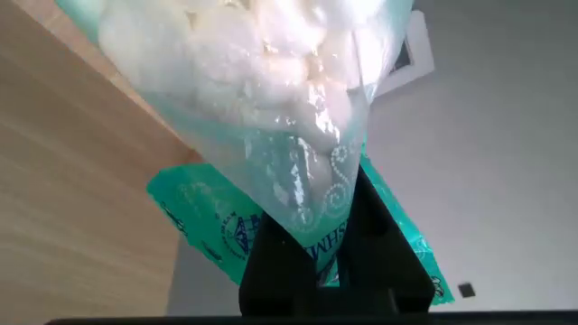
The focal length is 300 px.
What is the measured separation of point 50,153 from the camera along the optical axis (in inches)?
19.38

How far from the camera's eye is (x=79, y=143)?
1.805ft

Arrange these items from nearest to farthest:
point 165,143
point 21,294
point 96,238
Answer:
1. point 21,294
2. point 96,238
3. point 165,143

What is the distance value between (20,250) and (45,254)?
0.105 ft

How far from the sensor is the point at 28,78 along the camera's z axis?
50.3 cm

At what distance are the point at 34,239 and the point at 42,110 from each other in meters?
0.226

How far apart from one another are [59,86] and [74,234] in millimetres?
284

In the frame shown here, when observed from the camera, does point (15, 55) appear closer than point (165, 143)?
Yes

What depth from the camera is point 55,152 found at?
50.2 centimetres

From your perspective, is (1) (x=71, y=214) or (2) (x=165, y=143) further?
(2) (x=165, y=143)

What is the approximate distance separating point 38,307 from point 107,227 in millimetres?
162

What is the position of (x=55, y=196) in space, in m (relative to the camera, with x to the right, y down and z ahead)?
(-0.379, 0.056, 0.476)

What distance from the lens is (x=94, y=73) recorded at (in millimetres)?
579

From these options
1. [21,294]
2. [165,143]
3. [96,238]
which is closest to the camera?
[21,294]

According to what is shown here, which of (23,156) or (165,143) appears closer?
(23,156)

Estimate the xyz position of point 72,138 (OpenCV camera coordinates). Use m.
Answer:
(-0.399, -0.043, 0.541)

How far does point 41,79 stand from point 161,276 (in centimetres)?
43.5

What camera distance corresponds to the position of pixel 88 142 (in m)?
0.571

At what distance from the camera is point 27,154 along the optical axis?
459 mm

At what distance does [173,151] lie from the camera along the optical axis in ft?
2.413

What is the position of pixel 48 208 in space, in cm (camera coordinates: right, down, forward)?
(-37.7, 7.4, 45.8)

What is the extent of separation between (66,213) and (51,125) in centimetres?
16.1

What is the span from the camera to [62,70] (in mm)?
563
